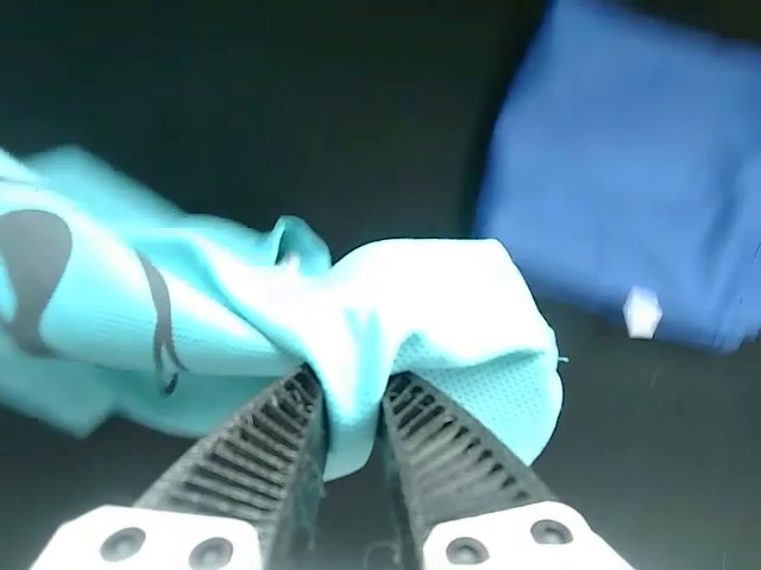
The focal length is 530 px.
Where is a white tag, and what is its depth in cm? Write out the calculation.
Position in the image: (643, 314)
Endpoints: (633, 338), (649, 291)
Size in the image = √((649 - 633)² + (338 - 291)²) = 50 px
Physical size ≈ 2.8 cm
Depth = focal length · physical size / size in the image = 530 · 2.8 / 50 = 29.7 cm
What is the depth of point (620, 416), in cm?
31.7
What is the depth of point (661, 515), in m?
0.311
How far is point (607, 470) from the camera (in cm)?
31.3
